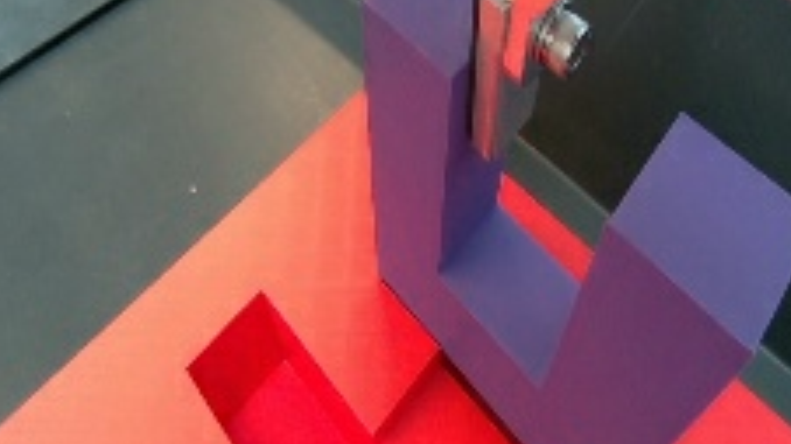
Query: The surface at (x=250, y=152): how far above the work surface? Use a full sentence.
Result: Measured up from the work surface, the surface at (x=250, y=152) is at 0.000 m.
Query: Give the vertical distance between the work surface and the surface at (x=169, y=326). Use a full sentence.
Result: Relative to the work surface, the height of the surface at (x=169, y=326) is 0.053 m.
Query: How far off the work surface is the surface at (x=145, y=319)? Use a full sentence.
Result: Relative to the work surface, the height of the surface at (x=145, y=319) is 0.053 m.
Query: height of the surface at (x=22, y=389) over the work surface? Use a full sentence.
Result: Measured up from the work surface, the surface at (x=22, y=389) is at 0.000 m.
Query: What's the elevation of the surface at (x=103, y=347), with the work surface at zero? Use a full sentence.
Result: Relative to the work surface, the height of the surface at (x=103, y=347) is 0.053 m.
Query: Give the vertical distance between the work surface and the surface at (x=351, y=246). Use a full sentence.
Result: Relative to the work surface, the height of the surface at (x=351, y=246) is 0.053 m.
